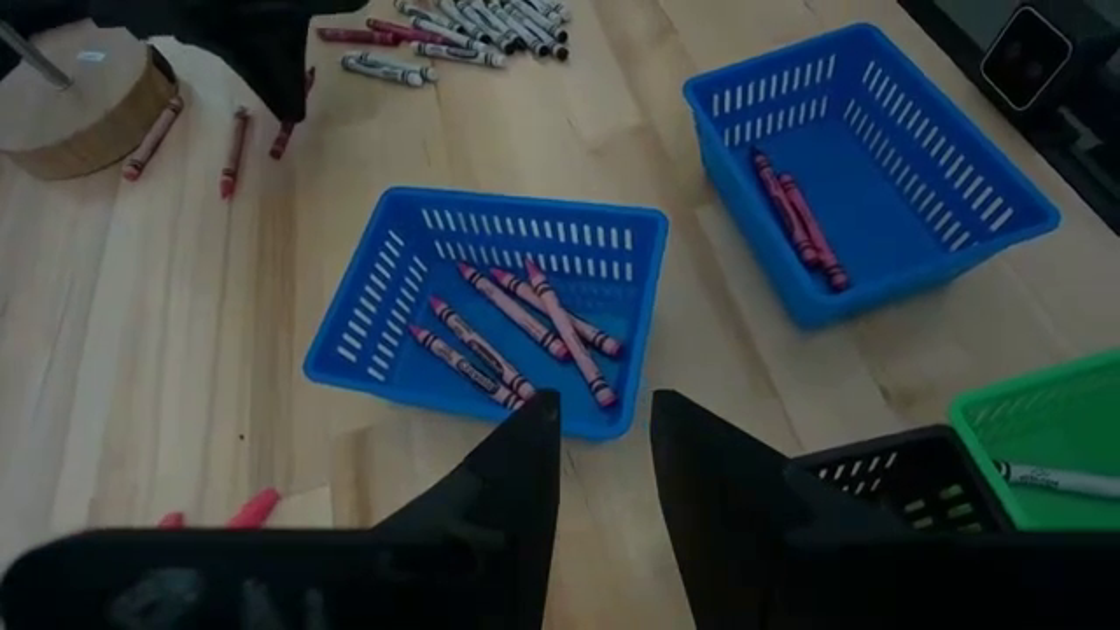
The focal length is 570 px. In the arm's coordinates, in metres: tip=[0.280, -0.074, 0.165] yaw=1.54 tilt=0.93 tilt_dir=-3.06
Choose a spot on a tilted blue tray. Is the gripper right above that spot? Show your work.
Tilted blue tray: at (510, 230)
Spot straight below the gripper: (648, 568)
Error right in the image ≈ -0.058 m
Error up in the image ≈ 0.161 m
Image right, in the arm's axes = (cos(yaw), sin(yaw)) = (cos(1.54), sin(1.54)) = (0.031, 1.000)
Image up, in the arm's axes = (-sin(yaw), cos(yaw)) = (-1.000, 0.031)
Move = error right · image right + error up · image up = -0.058 · (0.031, 1.000) + 0.161 · (-1.000, 0.031) = (-0.163, -0.053) m
New position = tip + move = (0.280, -0.074) + (-0.163, -0.053) = (0.117, -0.127) m
Distance to move = √((-0.163)² + (-0.053)²) = 0.171 m
Lined up (within 0.02 m)? 0.171 ≥ 0.02, so no
